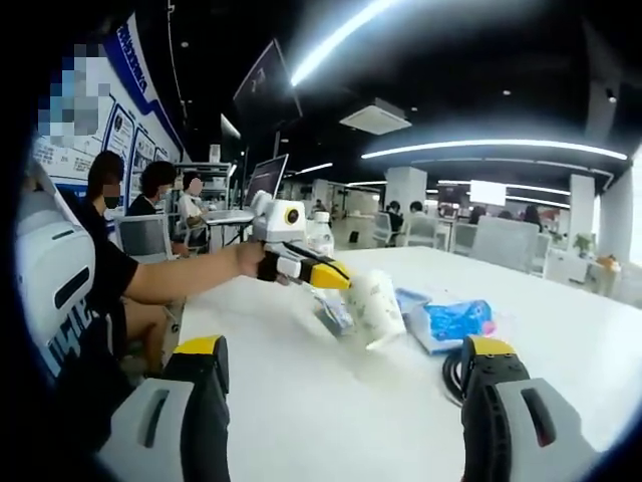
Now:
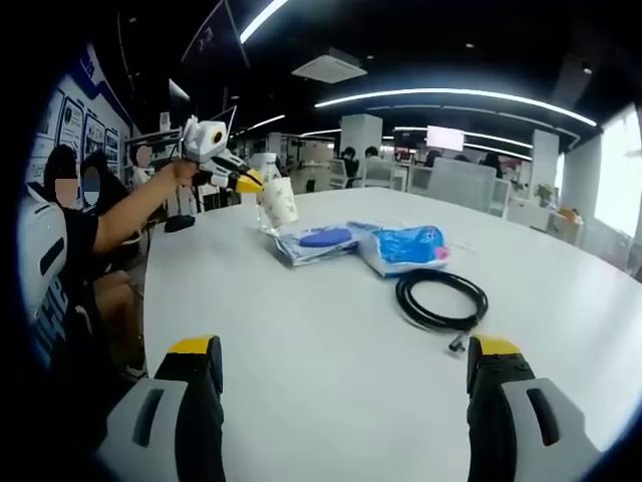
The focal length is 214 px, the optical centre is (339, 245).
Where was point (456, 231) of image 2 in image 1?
[501, 298]
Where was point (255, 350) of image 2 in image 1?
[295, 420]
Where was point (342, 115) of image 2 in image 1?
[388, 167]
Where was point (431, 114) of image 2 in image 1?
[474, 167]
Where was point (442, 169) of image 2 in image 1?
[487, 228]
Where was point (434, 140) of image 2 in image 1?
[478, 194]
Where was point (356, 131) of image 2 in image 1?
[401, 184]
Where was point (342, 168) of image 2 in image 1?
[387, 222]
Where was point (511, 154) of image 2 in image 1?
[550, 203]
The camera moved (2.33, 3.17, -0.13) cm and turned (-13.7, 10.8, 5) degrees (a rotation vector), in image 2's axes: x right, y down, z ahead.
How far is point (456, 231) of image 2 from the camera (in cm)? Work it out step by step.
In image 1: (501, 298)
Lens distortion: too large to triangulate
Depth ≈ 55.9 cm
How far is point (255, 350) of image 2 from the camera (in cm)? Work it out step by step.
In image 1: (295, 420)
Lens distortion: too large to triangulate
Depth ≈ 18.5 cm
